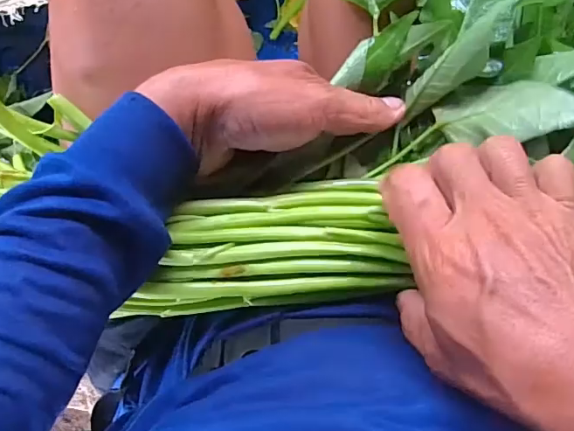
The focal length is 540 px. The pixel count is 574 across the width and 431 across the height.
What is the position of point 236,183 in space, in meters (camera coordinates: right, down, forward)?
(-0.032, -0.021, 0.347)

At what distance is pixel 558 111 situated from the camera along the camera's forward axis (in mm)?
277

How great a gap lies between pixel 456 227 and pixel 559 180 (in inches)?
2.45

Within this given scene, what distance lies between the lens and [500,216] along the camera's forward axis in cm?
23.6

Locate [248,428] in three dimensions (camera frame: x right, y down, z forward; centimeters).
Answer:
(-1.9, 10.4, 24.9)

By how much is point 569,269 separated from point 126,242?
213mm

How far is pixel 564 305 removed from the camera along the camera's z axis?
20.7cm

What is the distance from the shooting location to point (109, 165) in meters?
0.253

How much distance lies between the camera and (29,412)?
232mm

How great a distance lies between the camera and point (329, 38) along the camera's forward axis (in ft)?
1.236

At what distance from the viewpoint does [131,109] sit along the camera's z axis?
26.2cm

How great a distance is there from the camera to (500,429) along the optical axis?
0.807ft

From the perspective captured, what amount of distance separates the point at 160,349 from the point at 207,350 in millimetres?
60

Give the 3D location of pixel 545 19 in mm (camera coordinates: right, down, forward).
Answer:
(179, -143, 332)

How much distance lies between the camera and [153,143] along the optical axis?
26.5 cm
